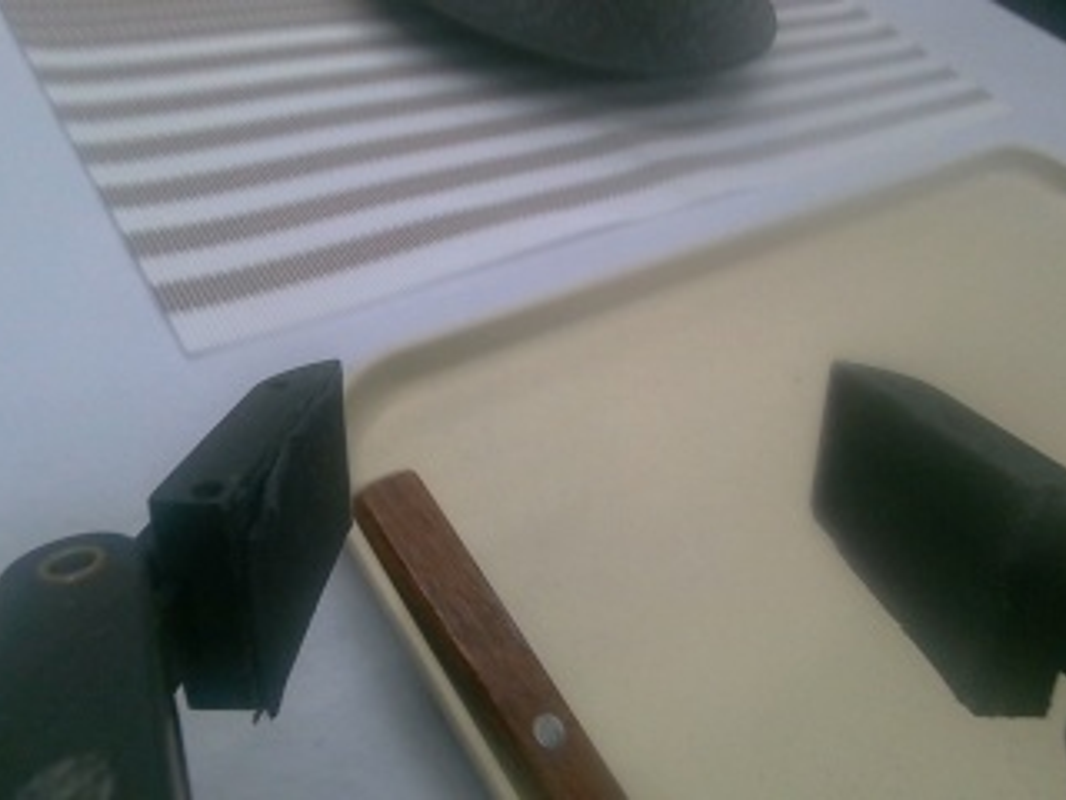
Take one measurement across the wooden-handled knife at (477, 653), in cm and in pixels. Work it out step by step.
Physical span ≈ 1.6 cm
Endpoints: (448, 673), (518, 628)
Span in the image = √((518 - 448)² + (673 - 628)²) = 83 px
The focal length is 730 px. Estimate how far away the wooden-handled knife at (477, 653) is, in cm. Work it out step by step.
Distance from the camera = focal length × physical span / span in the image = 730 × 1.6 / 83 = 14.1 cm
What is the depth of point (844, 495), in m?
0.094
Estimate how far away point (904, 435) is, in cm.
8.5
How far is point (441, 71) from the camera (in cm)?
29.5
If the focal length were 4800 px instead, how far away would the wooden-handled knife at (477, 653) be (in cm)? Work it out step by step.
Distance from the camera = focal length × physical span / span in the image = 4800 × 1.6 / 83 = 92.5 cm
